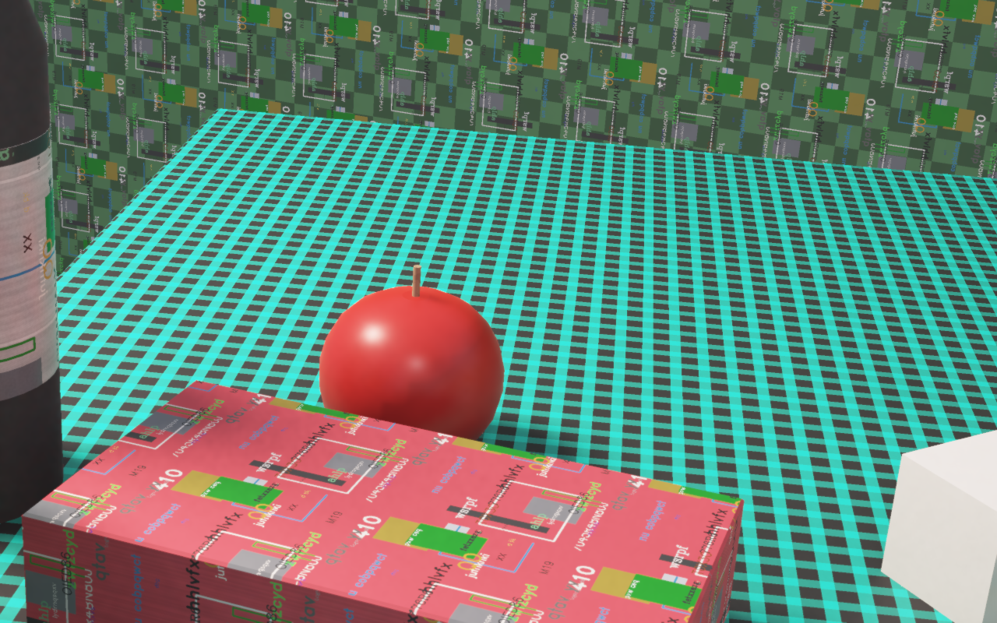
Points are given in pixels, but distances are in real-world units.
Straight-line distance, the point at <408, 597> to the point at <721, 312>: 0.315 m.
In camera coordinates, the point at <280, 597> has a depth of 0.402 m.
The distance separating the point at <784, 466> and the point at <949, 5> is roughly 1.992 m.
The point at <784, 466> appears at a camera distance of 0.556 m.
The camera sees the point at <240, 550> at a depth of 0.410 m.
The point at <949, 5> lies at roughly 2.399 m from the camera.
